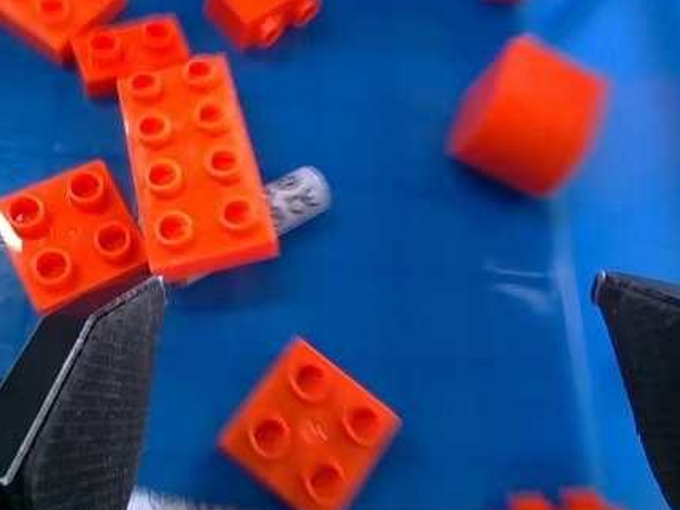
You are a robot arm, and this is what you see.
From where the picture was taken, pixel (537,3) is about 21.2 centimetres away.
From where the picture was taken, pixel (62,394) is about 6.2 centimetres away.
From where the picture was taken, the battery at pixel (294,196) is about 16.6 centimetres away.
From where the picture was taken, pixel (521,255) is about 19.0 centimetres away.
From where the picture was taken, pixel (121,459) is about 7.7 centimetres away.
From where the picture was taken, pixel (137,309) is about 8.7 centimetres away.
